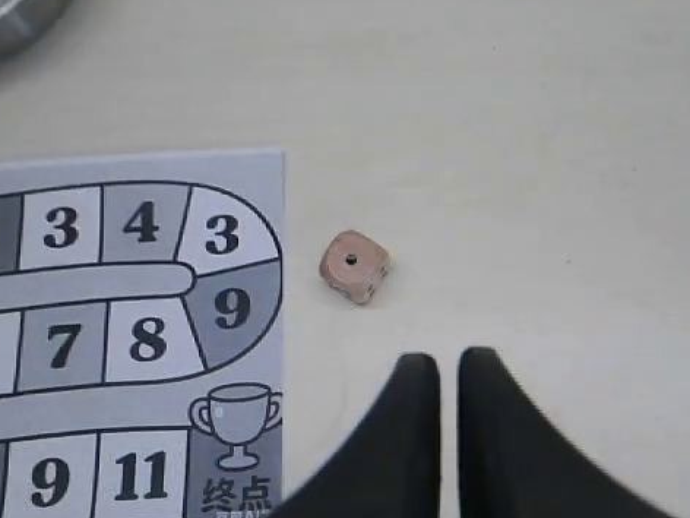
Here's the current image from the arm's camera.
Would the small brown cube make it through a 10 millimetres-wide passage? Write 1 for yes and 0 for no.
0

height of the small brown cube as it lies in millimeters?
About 30 millimetres

